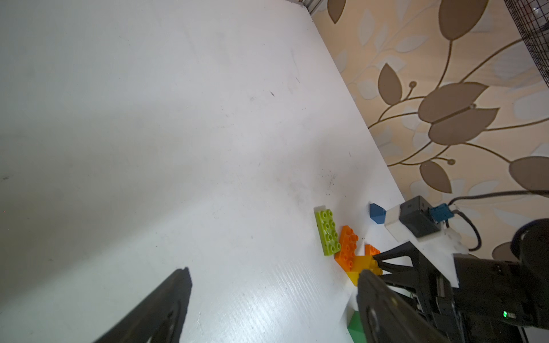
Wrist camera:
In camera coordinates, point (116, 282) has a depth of 0.147 m.
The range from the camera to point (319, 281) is 0.271 m.
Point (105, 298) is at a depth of 0.141 m.
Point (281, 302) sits 0.227 m from the camera.
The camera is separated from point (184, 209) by 0.192 m.
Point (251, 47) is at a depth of 0.336 m.
